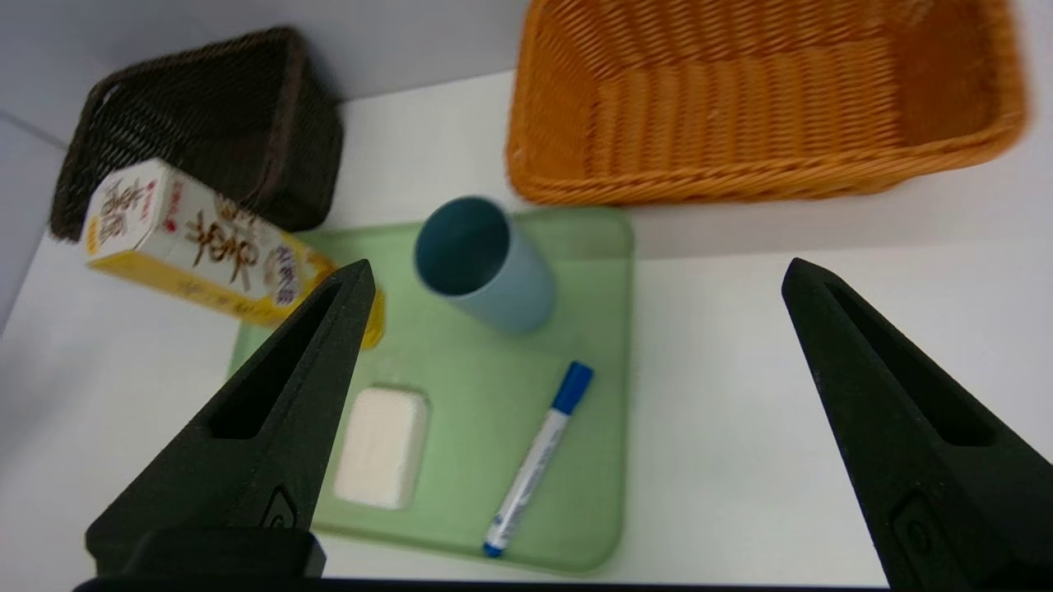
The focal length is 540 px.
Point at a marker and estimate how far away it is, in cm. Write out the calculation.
Location: (579, 372)
Edge pixels: (488, 556), (584, 365)
Size in the image = √((584 - 488)² + (556 - 365)²) = 214 px
Real size ≈ 14.5 cm
Depth = focal length · real size / size in the image = 540 · 14.5 / 214 = 36.6 cm
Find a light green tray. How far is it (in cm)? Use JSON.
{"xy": [488, 375], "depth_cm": 42.0}
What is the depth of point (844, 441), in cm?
9.3
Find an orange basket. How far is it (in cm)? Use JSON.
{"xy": [693, 99], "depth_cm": 43.5}
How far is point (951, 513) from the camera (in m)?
0.066
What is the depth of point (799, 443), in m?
0.333
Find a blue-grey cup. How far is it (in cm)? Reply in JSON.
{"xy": [480, 265], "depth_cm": 40.7}
